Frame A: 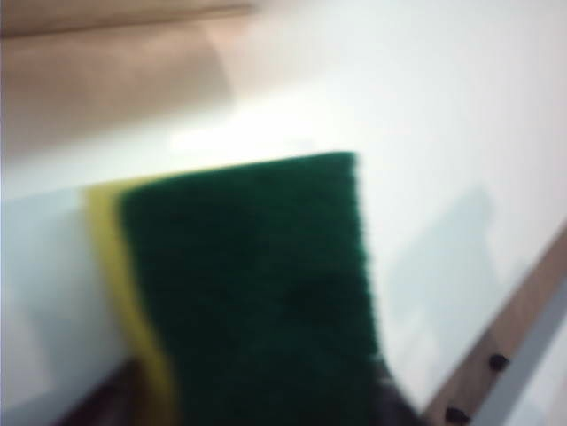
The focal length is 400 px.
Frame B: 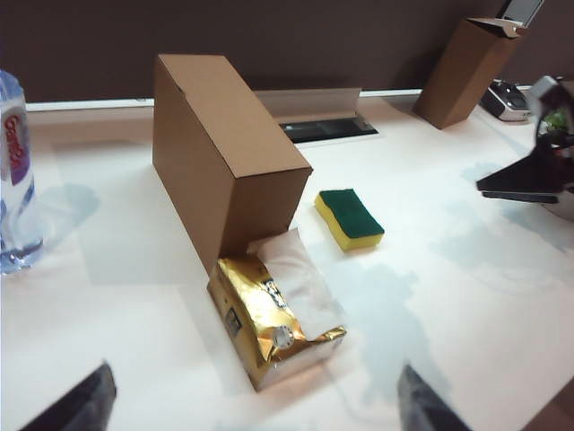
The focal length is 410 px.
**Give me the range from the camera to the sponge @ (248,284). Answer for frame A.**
~9.9 cm

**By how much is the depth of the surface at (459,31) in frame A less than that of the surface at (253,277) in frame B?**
24.4 cm

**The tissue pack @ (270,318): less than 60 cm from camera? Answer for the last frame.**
Yes

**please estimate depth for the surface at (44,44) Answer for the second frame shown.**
~55.7 cm

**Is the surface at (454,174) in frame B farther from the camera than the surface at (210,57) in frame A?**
Yes

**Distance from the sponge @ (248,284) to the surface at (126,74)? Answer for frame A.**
~6.1 cm

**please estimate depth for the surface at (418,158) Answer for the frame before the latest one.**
~18.0 cm

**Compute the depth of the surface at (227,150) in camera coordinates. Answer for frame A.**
~12.0 cm

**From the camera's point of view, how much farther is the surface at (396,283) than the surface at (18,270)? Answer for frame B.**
~15.7 cm

